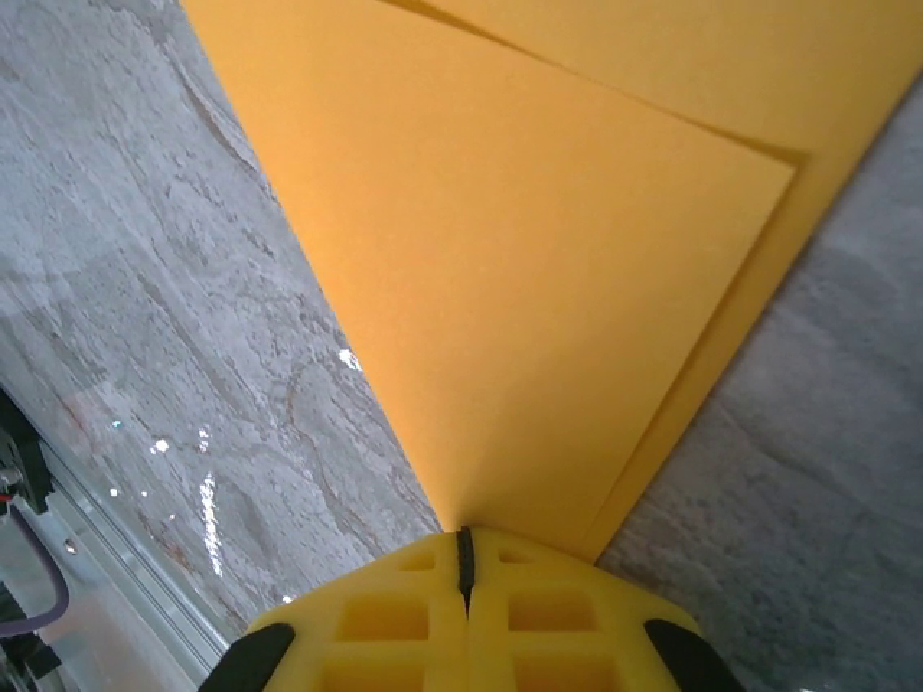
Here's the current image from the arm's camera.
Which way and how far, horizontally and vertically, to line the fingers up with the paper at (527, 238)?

For a straight-on approach to the paper at (527, 238), shift the end effector 0.2 inches right and 2.2 inches up.

